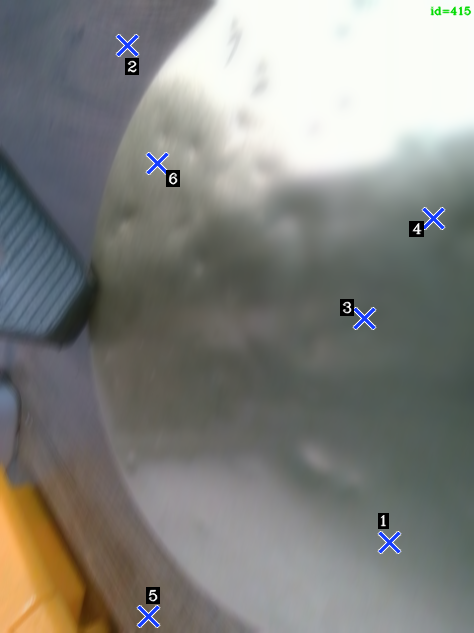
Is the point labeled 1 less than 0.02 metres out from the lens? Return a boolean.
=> False
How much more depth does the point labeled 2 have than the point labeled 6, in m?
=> 0.125 metres
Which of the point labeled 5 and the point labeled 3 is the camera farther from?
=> The point labeled 5
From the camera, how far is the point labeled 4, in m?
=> 0.042 metres
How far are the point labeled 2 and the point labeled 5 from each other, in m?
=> 0.282 metres
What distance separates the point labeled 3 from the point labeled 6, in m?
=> 0.046 metres
